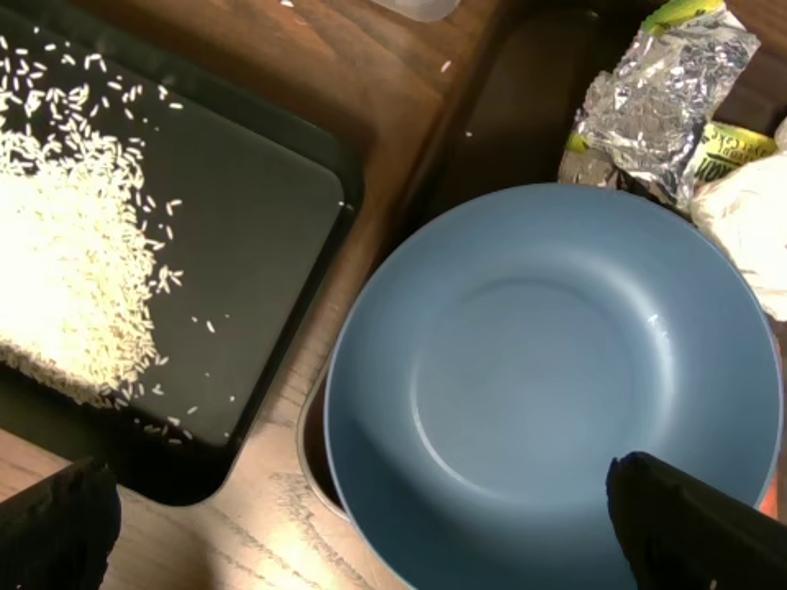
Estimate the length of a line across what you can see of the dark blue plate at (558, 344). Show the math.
Real size ≈ 19.8 cm
Edge pixels: (328, 387), (781, 387)
Apparent size = 781 − 328 = 453 px
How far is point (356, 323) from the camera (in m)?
0.233
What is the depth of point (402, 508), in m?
0.266
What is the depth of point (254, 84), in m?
0.271
